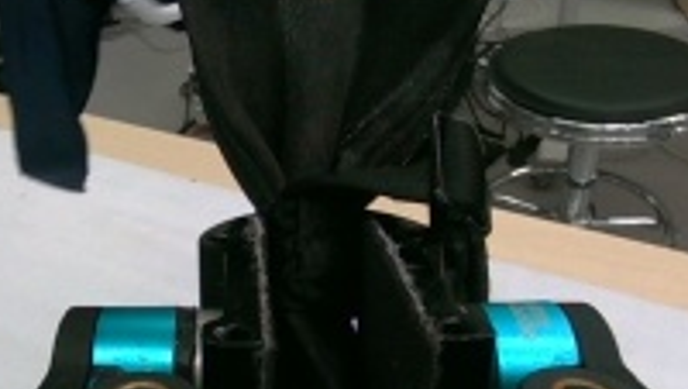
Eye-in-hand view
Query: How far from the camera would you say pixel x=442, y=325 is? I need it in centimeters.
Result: Its depth is about 7.9 cm.
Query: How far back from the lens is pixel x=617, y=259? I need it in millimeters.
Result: It's roughly 439 mm from the lens.
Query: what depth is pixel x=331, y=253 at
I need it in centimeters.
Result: It's about 9.6 cm away.
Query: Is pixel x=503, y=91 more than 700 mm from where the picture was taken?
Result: Yes
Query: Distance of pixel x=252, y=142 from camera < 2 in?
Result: No
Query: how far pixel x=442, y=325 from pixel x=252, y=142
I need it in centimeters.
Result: Around 3.3 cm, point to point.
